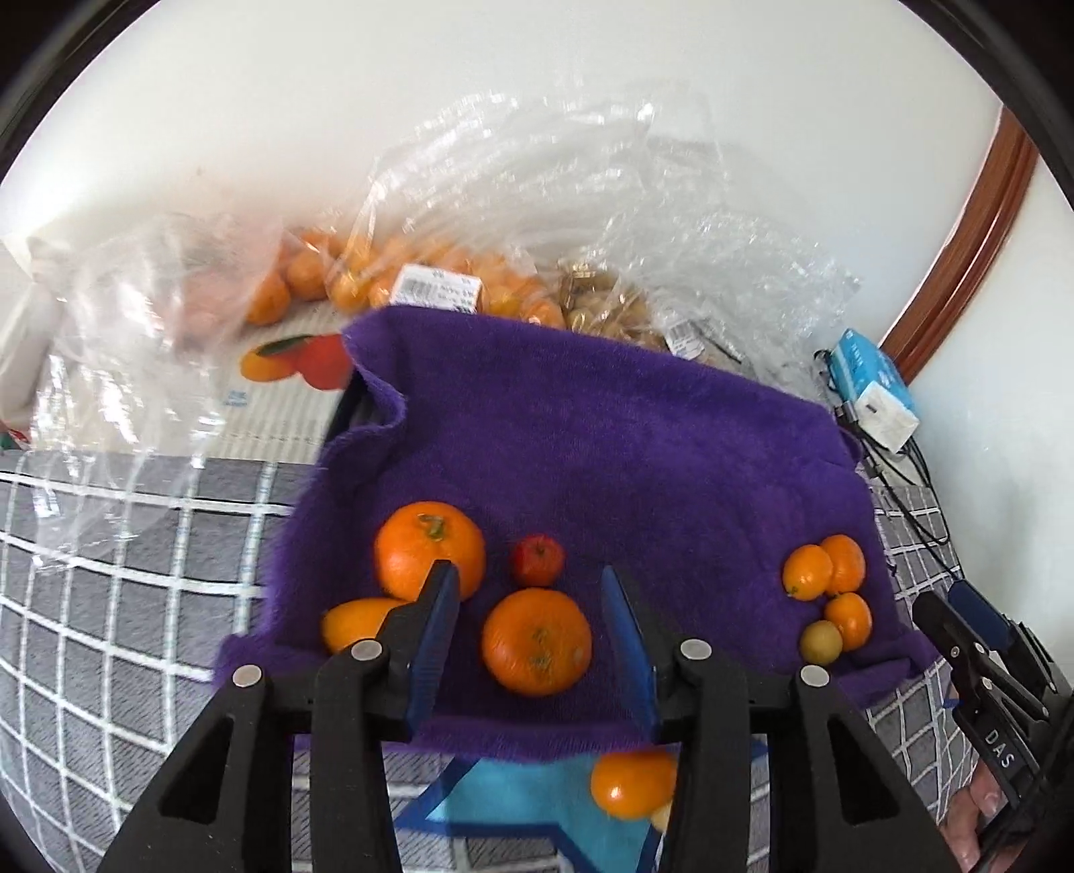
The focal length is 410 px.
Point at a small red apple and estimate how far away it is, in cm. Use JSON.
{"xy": [538, 559], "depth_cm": 16.3}
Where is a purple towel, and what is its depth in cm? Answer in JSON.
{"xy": [684, 474], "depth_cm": 23.2}
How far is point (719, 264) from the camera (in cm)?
27.9
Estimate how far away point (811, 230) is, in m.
0.311
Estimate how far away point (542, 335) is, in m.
0.225
